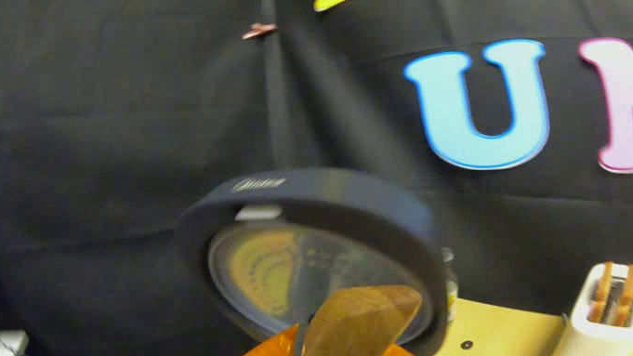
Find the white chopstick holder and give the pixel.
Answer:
(597, 342)

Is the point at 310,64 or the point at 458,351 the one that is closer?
the point at 458,351

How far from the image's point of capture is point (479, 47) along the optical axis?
1.904ft

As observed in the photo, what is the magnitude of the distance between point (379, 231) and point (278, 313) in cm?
18.8

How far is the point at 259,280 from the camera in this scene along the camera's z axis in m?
0.252

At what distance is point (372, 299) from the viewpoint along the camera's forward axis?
0.272ft

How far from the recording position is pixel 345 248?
184mm

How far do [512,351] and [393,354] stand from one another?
1.718 ft

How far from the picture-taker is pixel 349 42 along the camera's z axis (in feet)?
2.628

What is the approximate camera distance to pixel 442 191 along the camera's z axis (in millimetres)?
702

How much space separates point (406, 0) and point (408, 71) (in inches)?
9.71

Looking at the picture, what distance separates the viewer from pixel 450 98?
65.2cm

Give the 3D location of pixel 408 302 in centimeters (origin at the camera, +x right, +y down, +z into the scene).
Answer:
(2.8, 4.2, 8.0)

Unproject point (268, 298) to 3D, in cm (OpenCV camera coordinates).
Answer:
(-4.8, 13.2, 26.5)

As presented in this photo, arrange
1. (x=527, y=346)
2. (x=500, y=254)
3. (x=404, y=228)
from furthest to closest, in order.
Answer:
1. (x=500, y=254)
2. (x=527, y=346)
3. (x=404, y=228)

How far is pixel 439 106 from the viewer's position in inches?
26.52

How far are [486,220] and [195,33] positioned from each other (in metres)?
1.270

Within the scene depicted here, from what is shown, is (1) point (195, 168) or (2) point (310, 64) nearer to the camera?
(2) point (310, 64)
